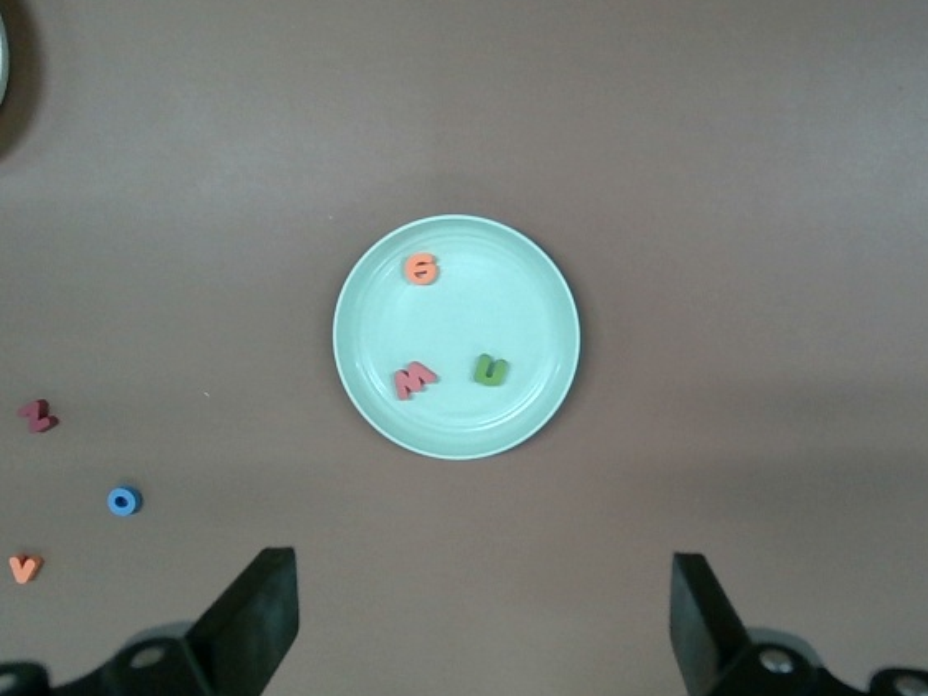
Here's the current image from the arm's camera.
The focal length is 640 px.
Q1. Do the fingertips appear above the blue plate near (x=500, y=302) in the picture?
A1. No.

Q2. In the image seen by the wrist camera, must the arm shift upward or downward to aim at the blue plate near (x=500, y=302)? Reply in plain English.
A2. Direction: up.

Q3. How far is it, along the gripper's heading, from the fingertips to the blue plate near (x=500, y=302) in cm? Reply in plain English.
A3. I'd say 37 centimeters.

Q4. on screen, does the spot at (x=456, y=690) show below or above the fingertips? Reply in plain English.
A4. The spot at (x=456, y=690) appears below the fingertips in the picture.

